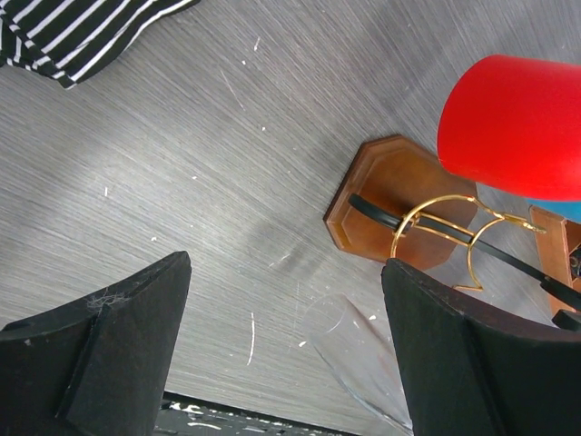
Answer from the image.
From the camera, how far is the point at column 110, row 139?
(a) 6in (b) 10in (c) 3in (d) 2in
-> b
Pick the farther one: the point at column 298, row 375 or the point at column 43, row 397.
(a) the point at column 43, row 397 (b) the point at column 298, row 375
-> b
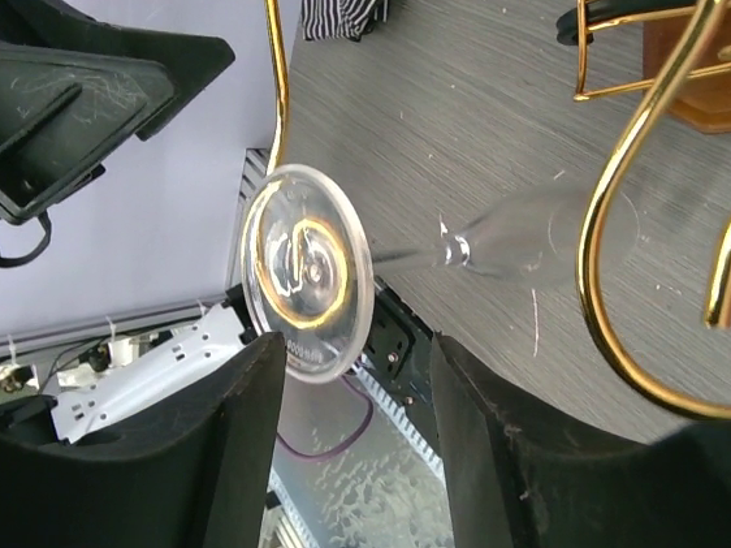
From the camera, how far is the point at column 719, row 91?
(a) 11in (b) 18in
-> a
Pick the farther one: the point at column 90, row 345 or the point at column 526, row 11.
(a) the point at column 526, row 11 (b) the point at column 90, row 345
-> b
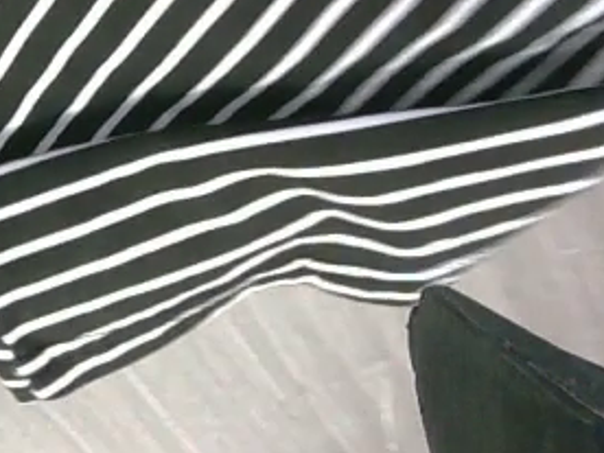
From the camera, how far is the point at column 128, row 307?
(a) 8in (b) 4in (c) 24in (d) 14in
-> a
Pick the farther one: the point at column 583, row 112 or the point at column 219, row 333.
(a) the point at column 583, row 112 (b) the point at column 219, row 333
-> b
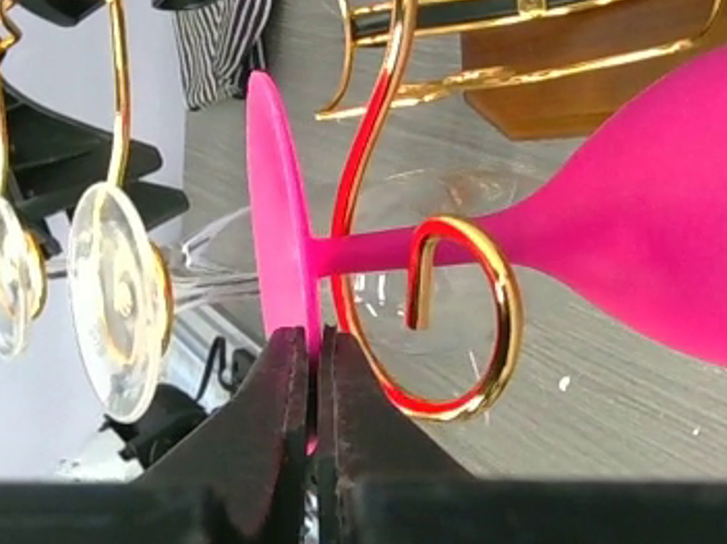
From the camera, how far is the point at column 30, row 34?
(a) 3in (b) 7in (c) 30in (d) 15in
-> c
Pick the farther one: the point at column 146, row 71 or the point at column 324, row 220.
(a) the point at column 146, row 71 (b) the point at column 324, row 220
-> a
